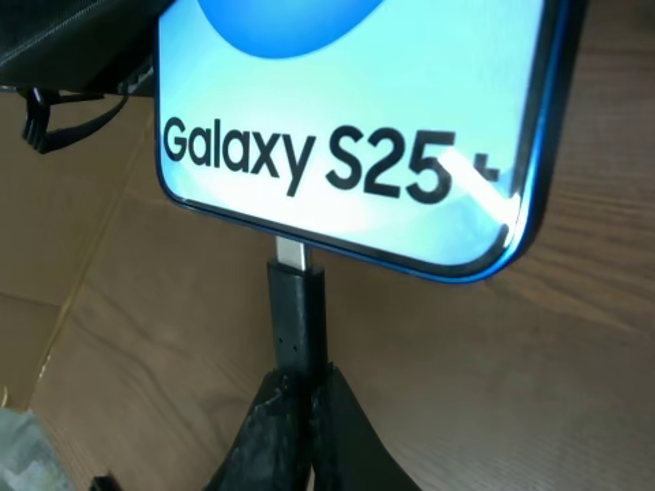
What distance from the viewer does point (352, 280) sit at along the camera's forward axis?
44.8 centimetres

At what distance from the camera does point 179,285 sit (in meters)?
0.628

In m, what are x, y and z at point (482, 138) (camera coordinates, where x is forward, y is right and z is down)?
(0.056, 0.019, -0.013)

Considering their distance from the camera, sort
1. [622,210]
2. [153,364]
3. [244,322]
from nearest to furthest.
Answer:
[622,210]
[244,322]
[153,364]

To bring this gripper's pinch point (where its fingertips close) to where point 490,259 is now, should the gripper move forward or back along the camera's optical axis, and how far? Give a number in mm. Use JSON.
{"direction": "back", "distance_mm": 37}

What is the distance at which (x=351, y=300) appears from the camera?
0.441m

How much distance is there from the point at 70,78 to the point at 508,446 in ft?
1.128

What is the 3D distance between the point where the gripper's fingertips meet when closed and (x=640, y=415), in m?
0.285

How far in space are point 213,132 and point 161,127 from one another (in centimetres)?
1.5

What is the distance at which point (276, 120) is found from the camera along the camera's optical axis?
0.071 meters

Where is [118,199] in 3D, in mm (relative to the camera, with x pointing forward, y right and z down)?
(853, -420, -92)

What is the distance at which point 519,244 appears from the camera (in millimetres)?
56

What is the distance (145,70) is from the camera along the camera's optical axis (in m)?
0.101

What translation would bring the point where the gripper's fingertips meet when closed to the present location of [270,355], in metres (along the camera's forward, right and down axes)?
(0.386, -0.054, 0.085)

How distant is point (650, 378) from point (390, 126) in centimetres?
31.4

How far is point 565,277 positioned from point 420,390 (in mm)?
141

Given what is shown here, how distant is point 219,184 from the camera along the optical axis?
0.263 feet

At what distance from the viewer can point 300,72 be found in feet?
0.220

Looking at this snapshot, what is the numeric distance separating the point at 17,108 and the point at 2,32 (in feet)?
2.670

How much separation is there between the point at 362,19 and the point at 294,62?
1.2cm

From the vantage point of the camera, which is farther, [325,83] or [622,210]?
[622,210]

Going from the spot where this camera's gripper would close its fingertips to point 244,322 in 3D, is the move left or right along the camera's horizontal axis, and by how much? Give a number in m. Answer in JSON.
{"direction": "left", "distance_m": 0.091}

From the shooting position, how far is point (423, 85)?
5.8 cm

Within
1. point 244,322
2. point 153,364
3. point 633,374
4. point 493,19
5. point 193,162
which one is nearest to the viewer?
point 493,19

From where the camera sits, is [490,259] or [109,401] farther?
[109,401]

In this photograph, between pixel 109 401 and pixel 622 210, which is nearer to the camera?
pixel 622 210

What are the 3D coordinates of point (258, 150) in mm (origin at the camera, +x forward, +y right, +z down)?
(74, -12, -16)
